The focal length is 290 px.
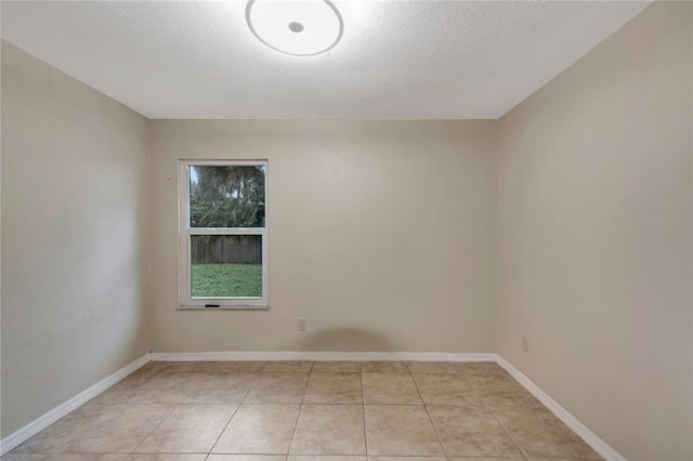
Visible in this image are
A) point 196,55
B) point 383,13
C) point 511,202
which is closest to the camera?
point 383,13

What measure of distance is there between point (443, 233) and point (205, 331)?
254 cm

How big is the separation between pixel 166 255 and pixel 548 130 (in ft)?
11.4

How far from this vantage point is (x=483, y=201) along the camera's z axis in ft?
9.33

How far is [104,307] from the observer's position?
91.0 inches

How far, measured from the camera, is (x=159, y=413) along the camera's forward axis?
202cm

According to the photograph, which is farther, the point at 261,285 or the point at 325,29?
the point at 261,285

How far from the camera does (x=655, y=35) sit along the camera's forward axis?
4.50 ft

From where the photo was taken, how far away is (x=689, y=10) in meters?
1.23

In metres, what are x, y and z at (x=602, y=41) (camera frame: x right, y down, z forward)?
(1.46, -1.07, 1.64)

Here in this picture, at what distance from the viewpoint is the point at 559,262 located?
6.60 ft

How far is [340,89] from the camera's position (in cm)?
219

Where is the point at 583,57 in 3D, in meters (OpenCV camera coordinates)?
(1.46, -1.07, 1.78)

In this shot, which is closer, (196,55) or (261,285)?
(196,55)

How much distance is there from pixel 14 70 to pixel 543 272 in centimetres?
369

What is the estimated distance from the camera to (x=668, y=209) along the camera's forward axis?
131 centimetres

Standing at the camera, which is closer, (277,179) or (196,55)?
(196,55)

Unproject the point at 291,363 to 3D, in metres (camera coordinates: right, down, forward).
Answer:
(-0.53, 1.28, 2.78)

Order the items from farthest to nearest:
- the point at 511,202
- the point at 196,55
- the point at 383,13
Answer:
the point at 511,202 → the point at 196,55 → the point at 383,13

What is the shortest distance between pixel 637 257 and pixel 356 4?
1853mm

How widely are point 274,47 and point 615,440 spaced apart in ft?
9.23

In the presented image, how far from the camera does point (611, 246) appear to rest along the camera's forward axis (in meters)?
1.60

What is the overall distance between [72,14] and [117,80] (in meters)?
0.71
